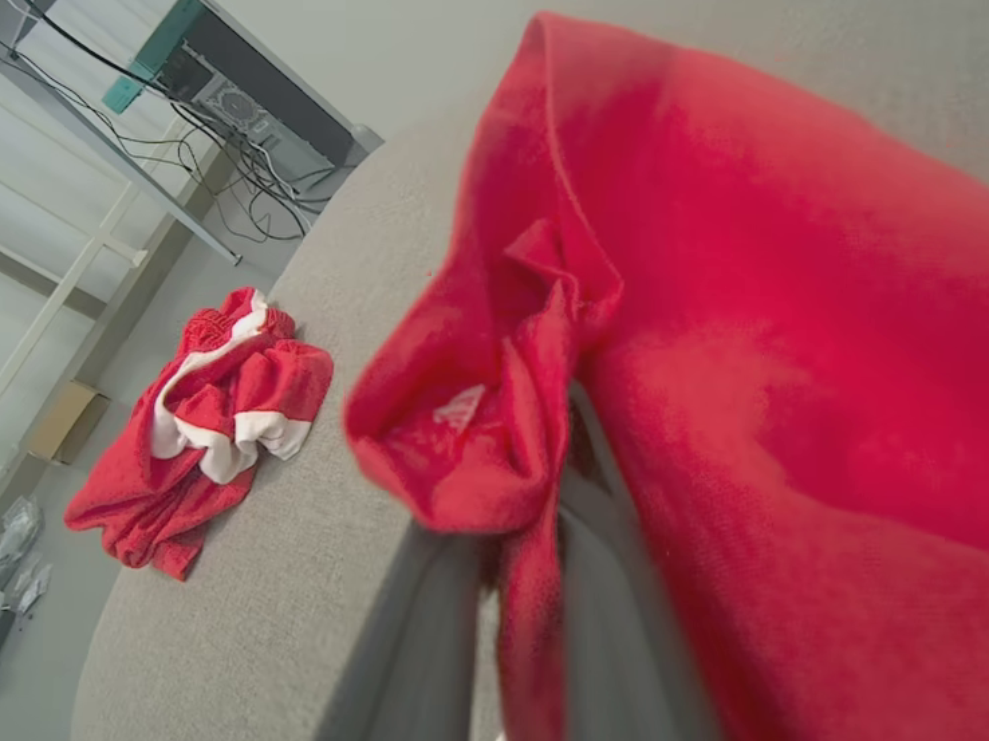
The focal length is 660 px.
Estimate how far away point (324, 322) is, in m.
0.367
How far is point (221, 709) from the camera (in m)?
0.258
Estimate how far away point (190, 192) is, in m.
2.235
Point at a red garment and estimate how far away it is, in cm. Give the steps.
Position in the image: (233, 398)
Opposite edges: (126, 565), (288, 316)
Apparent size = sqrt((288 - 126)**2 + (565 - 316)**2) = 297 px
True size ~ 14.8 cm
Depth = focal length * true size / apparent size = 660 * 14.8 / 297 = 32.9 cm
